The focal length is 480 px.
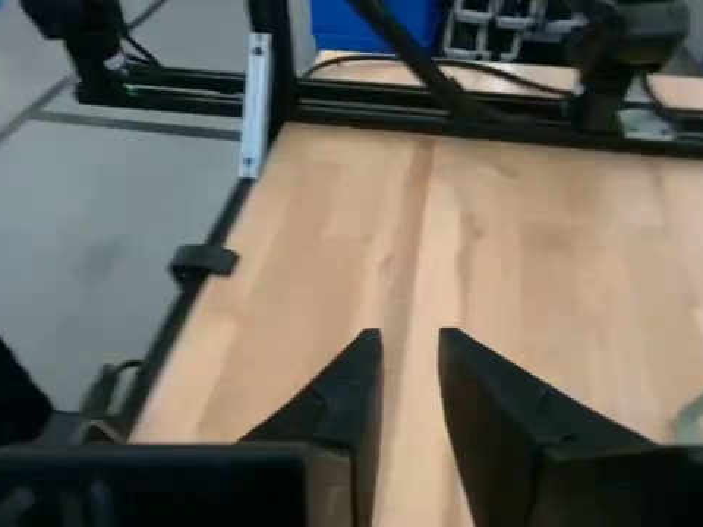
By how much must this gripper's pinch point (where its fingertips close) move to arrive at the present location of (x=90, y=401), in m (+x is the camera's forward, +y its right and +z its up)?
(0.204, -0.185, -0.072)

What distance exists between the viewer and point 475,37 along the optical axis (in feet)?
6.59

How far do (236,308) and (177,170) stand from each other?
1557 millimetres

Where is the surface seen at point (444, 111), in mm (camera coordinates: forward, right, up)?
(551, 109, 177)

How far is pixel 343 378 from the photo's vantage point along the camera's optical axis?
0.08m

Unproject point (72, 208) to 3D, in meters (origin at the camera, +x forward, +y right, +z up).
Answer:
(1.687, -0.986, 0.195)

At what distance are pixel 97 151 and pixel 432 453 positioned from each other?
1997mm

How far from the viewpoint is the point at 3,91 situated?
224.2 centimetres

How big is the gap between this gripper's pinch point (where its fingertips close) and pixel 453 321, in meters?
0.29

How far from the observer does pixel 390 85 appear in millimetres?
588

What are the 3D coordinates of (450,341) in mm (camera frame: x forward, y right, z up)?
(98, 21, -16)

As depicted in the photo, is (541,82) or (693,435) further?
(541,82)

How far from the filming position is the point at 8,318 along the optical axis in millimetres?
1383

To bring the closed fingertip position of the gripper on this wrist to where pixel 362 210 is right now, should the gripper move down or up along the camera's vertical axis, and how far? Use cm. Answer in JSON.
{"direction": "up", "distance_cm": 7.3}

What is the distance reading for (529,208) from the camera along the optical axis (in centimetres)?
47.1

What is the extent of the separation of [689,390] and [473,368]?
1.172ft

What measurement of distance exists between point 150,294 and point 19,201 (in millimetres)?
743

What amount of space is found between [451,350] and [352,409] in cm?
3.2

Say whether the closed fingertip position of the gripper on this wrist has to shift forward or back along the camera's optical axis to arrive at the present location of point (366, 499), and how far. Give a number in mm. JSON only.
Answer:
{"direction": "back", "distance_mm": 38}

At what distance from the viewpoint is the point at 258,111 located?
1.682 ft

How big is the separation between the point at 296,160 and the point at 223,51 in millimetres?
2223

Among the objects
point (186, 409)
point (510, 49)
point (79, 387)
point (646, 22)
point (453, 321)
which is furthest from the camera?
point (510, 49)

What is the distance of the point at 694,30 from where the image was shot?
238.3cm

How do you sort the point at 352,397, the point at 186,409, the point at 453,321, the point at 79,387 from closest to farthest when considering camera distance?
the point at 352,397, the point at 186,409, the point at 453,321, the point at 79,387

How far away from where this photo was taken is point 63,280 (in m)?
1.47

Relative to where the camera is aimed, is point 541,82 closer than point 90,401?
No
